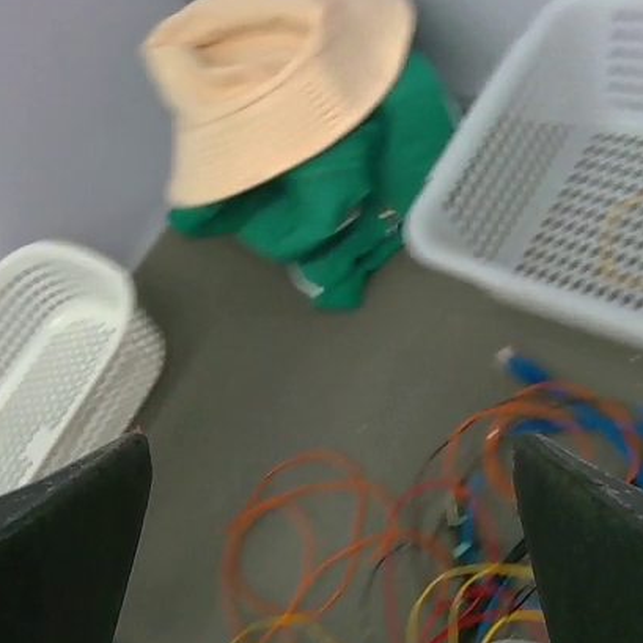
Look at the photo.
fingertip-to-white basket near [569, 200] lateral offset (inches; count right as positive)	7.4
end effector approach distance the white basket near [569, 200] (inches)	13.7
